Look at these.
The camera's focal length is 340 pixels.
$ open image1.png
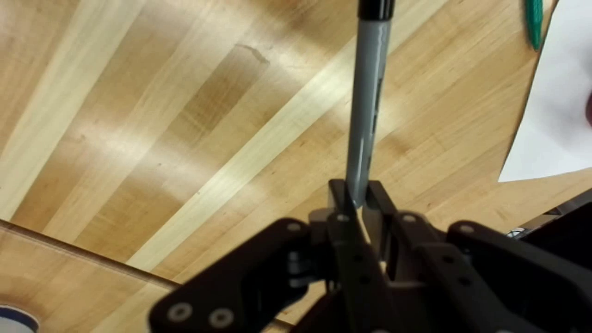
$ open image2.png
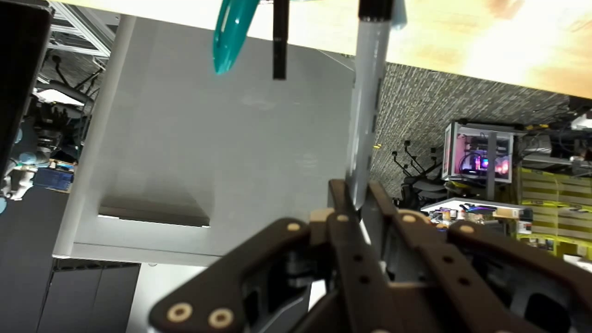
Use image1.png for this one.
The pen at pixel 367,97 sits 129 millimetres from the camera.
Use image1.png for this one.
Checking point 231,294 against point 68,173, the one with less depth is point 231,294.
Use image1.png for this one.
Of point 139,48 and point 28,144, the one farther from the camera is point 28,144.
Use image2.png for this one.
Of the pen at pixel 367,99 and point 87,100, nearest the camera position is the pen at pixel 367,99.
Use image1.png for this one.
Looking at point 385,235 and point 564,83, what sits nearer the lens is point 385,235.
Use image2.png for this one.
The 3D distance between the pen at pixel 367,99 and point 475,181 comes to 3104 millimetres.
